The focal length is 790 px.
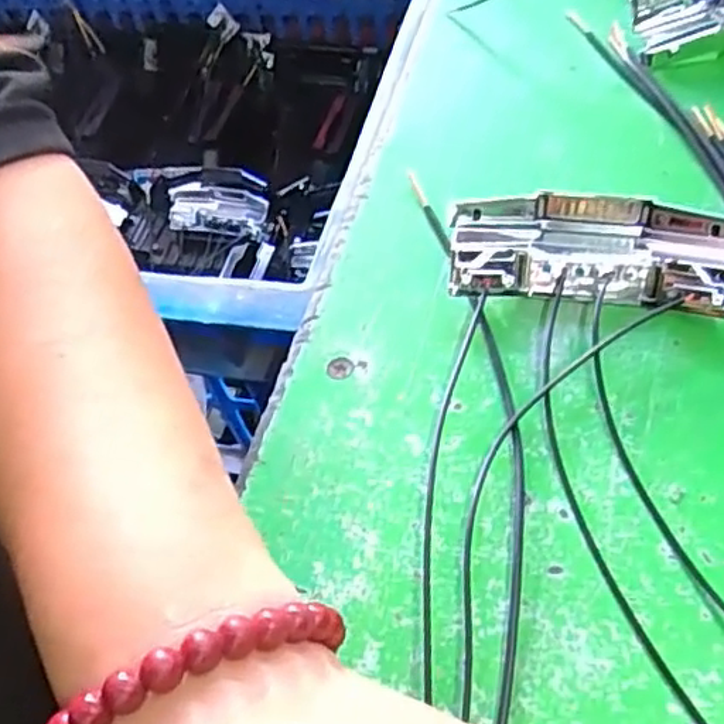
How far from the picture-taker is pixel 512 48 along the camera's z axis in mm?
371

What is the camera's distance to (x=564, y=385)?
25.8 cm

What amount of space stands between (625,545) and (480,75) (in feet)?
0.753

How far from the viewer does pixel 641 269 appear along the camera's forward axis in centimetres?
27.3

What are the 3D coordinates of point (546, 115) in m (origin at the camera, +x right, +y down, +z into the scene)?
(0.081, -0.109, 0.344)

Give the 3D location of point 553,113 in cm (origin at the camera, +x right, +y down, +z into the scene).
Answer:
(8.4, -10.9, 34.5)

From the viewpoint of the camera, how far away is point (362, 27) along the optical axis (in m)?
1.003

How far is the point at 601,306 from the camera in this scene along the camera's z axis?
0.905 feet

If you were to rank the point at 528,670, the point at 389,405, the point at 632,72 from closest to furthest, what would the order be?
the point at 528,670
the point at 389,405
the point at 632,72

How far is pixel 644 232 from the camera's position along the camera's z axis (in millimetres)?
279

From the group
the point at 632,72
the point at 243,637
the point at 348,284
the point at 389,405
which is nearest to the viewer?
the point at 243,637

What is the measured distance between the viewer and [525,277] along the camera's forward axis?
0.282 metres

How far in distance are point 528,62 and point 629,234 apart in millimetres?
128

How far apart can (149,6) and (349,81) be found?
0.280 metres

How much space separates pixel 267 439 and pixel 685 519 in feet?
0.437

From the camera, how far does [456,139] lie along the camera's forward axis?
0.336 meters

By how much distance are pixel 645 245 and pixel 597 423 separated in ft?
0.233

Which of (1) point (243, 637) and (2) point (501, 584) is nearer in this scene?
(1) point (243, 637)

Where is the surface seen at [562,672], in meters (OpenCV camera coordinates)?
(0.054, 0.084, 0.211)

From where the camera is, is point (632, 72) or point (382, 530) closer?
point (382, 530)

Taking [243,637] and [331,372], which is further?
[331,372]

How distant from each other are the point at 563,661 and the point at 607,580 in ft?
0.087

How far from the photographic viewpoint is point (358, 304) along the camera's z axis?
29.1 cm
